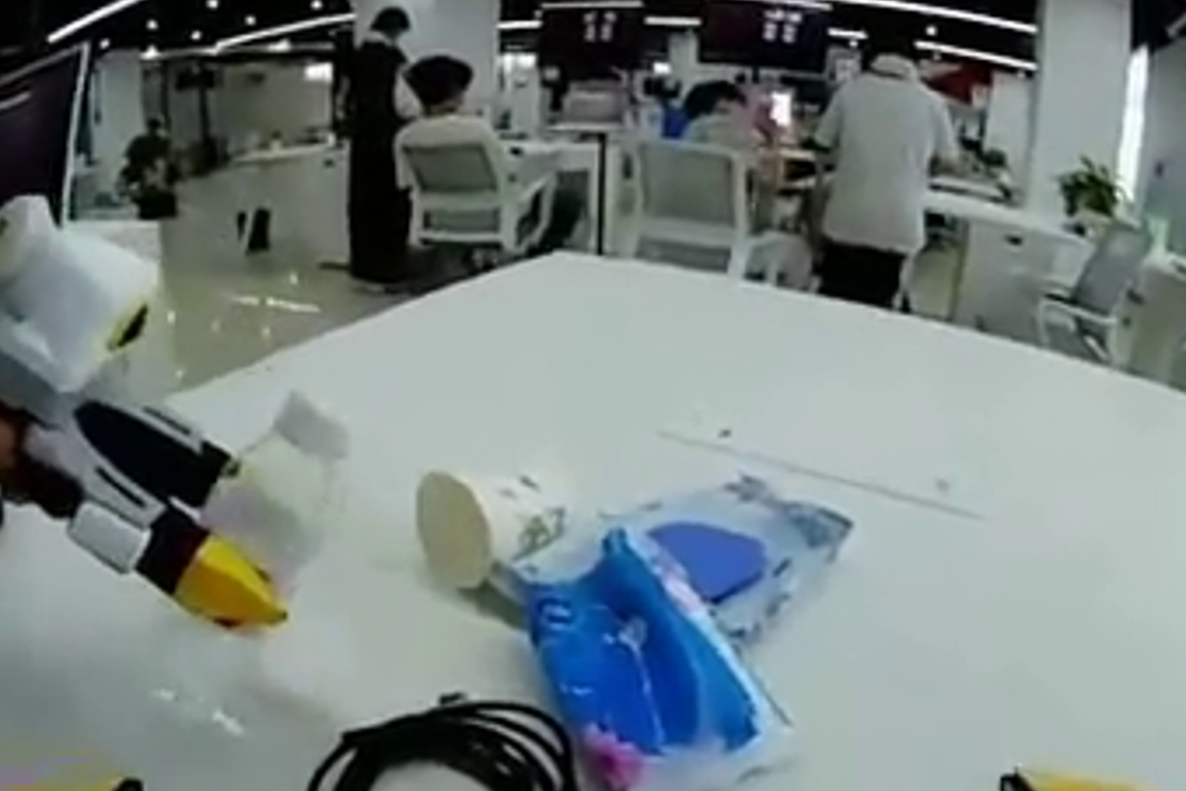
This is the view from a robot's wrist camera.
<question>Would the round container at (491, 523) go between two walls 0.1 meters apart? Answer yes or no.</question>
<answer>yes</answer>
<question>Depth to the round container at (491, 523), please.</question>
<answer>0.410 meters</answer>
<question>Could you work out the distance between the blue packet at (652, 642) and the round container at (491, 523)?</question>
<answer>0.118 meters</answer>
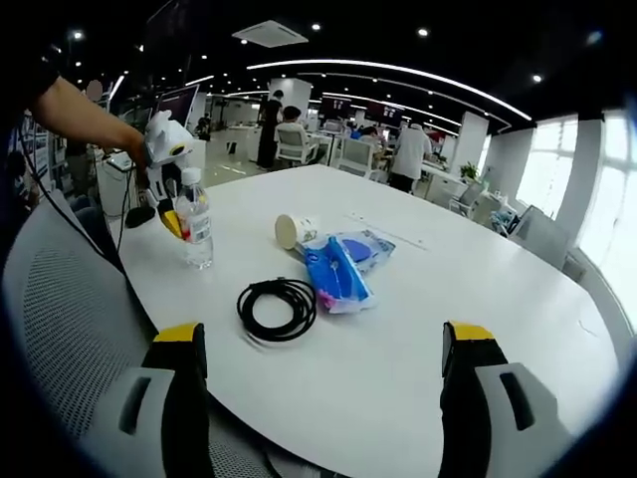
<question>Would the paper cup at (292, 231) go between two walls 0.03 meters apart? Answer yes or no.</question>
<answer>no</answer>
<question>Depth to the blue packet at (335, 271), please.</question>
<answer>0.353 meters</answer>
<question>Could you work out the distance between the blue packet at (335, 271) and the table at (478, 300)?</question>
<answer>0.359 meters</answer>
